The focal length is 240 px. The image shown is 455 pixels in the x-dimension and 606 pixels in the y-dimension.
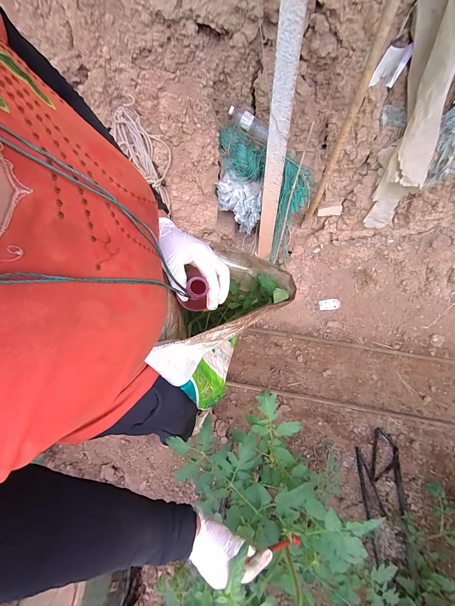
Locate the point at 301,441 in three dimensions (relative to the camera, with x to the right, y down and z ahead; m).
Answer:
(0.322, 0.600, 1.061)

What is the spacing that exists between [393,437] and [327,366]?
0.38 meters

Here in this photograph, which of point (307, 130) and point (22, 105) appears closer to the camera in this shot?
point (22, 105)

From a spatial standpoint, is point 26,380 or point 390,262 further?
point 390,262

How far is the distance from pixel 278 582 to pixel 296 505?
132 mm

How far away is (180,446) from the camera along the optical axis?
70.1 centimetres

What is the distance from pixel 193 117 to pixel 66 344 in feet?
3.36

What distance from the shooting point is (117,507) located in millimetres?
326

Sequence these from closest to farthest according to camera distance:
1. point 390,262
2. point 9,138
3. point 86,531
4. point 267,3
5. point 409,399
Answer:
1. point 9,138
2. point 86,531
3. point 267,3
4. point 409,399
5. point 390,262

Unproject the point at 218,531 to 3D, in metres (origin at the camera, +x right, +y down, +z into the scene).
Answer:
(-0.013, 0.343, 0.367)

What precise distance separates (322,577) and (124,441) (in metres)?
0.90

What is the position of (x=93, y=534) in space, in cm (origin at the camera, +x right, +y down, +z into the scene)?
(-16.4, 28.4, 30.0)

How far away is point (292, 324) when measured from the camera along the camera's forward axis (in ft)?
4.43

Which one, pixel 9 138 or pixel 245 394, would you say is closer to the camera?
pixel 9 138

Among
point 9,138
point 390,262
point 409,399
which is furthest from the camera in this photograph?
point 390,262

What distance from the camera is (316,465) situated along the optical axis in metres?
1.00

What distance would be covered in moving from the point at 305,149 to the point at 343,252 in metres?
0.54

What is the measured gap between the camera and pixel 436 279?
1209mm

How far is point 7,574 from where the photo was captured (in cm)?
24.0

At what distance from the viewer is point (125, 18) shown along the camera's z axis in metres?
0.84

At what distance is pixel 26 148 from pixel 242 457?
658 millimetres

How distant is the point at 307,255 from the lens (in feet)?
4.36

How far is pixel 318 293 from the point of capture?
135.6 centimetres
